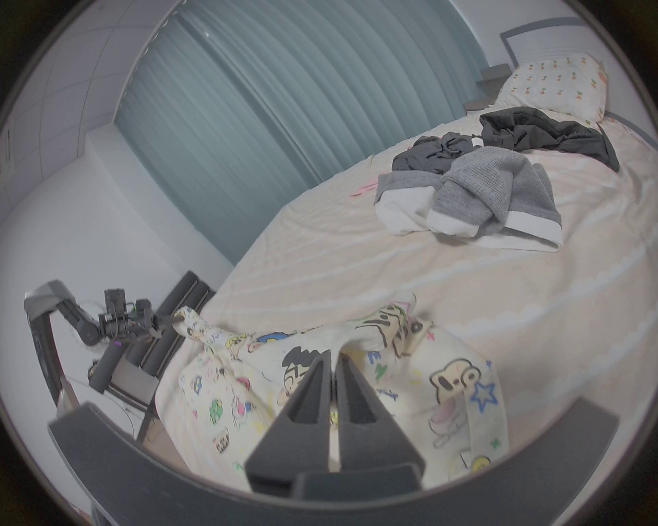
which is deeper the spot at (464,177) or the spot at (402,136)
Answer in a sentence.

Depth comparison of the spot at (464,177) and the spot at (402,136): the farther is the spot at (402,136).

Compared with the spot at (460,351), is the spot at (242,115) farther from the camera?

Yes.

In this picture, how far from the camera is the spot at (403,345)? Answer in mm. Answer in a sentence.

Looking through the camera, the spot at (403,345) is about 134 mm away.

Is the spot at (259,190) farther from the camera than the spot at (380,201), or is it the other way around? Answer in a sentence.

Of the spot at (259,190) and the spot at (380,201), the more remote from the camera is the spot at (259,190).

